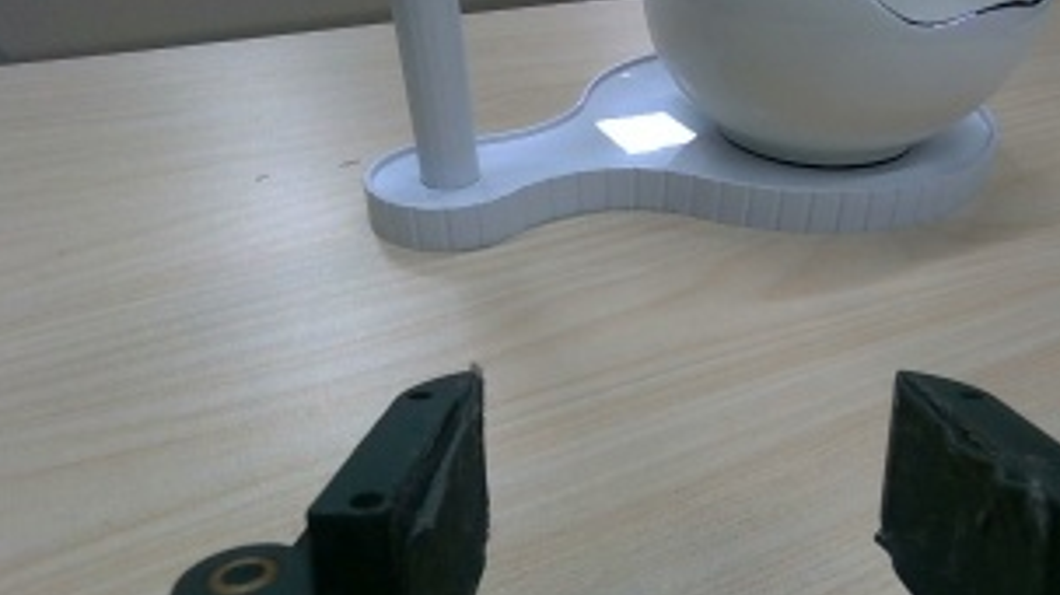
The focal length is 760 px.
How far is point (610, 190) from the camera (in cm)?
26.7
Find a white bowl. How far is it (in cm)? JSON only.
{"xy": [834, 50], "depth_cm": 21.9}
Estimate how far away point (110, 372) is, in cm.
19.3
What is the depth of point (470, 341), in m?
0.208
